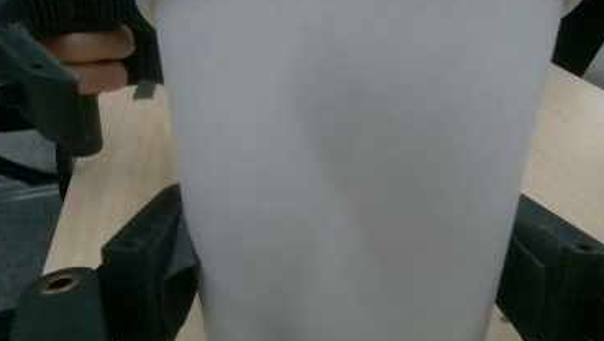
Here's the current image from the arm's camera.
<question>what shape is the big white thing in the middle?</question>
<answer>It's a tapered cylinder, wider at the top than at the bottom.</answer>
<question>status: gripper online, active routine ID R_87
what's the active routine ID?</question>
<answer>The active routine ID is R_87.</answer>
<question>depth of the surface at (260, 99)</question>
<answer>It's 2.0 in away.</answer>
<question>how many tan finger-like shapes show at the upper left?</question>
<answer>Two tan finger-like shapes show at the upper left.</answer>
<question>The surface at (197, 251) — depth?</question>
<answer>About 2.7 in.</answer>
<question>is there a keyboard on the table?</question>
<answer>No, there's no keyboard in view.</answer>
